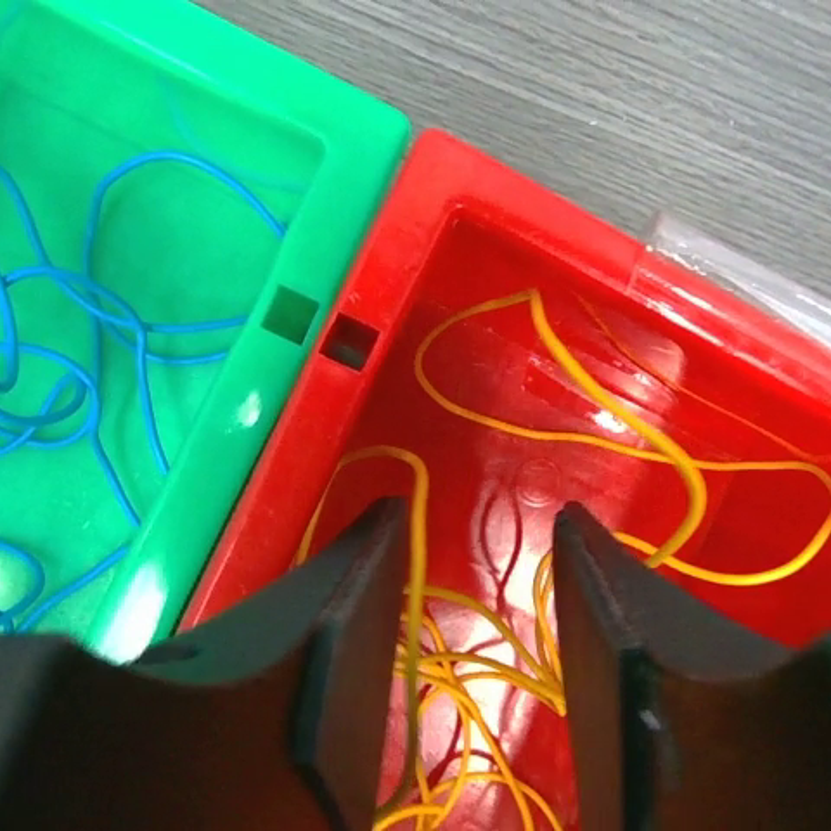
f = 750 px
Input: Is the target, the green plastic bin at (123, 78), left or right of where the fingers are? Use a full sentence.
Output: To bring the tool in line with the green plastic bin, nudge it left.
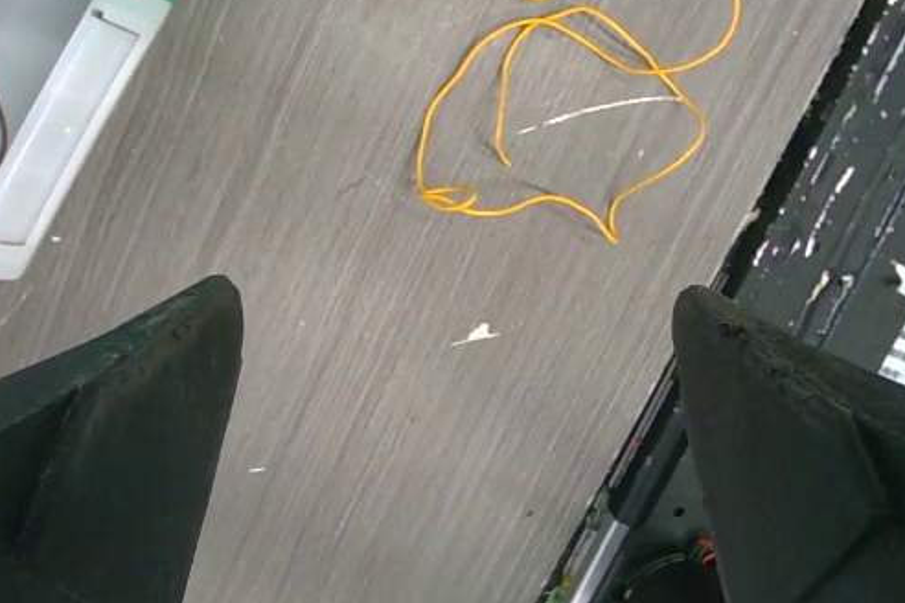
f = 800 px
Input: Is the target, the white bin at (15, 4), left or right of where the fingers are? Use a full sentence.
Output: To bring the tool in line with the white bin, nudge it left.
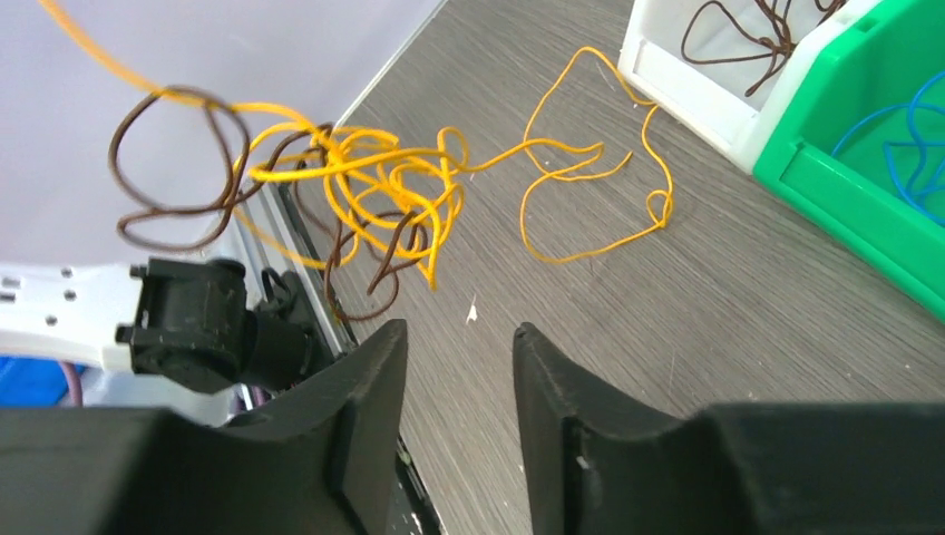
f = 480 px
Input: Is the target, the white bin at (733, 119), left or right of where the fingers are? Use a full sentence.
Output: To bring the tool in line with the white bin at (733, 119), nudge it right.
